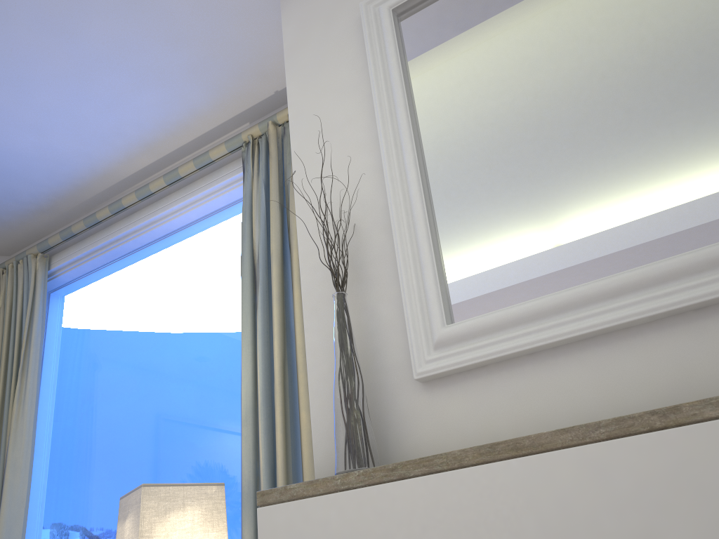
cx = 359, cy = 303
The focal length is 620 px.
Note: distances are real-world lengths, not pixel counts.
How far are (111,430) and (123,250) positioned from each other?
2.37 feet

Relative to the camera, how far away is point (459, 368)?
1067 millimetres

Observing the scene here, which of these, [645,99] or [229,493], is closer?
[645,99]

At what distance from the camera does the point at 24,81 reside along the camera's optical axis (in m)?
1.95

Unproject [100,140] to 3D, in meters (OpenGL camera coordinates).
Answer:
(-0.93, 0.58, -2.23)

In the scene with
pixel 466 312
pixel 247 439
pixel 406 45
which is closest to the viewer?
pixel 466 312

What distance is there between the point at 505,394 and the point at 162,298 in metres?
1.63

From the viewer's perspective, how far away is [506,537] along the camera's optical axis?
2.86 feet

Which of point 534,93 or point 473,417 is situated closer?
point 473,417

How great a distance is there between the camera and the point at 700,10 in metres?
1.05

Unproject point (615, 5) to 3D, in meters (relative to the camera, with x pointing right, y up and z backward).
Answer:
(0.47, 0.55, -1.14)

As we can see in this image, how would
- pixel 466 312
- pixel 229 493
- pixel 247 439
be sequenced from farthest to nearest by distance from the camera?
1. pixel 229 493
2. pixel 247 439
3. pixel 466 312

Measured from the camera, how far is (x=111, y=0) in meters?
1.72

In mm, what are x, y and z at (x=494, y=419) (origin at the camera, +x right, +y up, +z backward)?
(225, -194, -1035)

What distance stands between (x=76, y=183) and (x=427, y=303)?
1.86 m

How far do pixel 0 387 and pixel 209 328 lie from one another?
1.00 metres

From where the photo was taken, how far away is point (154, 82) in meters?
2.01

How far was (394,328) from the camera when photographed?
1.19m

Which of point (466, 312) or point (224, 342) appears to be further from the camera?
point (224, 342)

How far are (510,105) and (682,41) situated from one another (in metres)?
0.30

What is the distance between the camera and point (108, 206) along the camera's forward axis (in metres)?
2.41

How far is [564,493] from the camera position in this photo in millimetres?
850

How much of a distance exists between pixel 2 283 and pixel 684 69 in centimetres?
266
